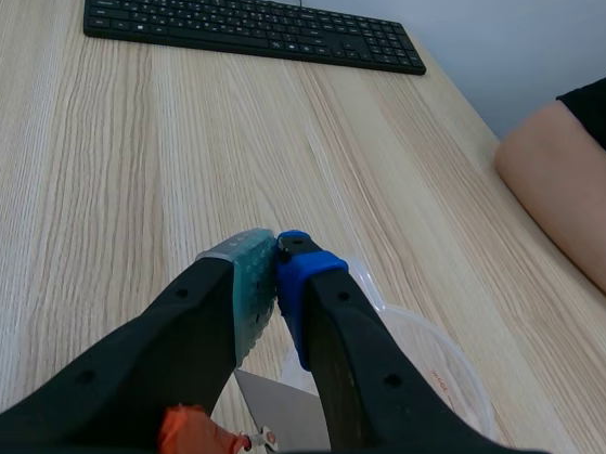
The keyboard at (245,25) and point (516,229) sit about 0.382 m from each other.
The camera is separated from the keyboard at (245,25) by 0.510 m.
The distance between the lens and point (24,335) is 0.238 m.
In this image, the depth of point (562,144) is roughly 0.391 m.
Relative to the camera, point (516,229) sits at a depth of 0.407 m.
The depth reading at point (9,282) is 0.256 m.
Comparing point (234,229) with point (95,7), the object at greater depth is point (95,7).
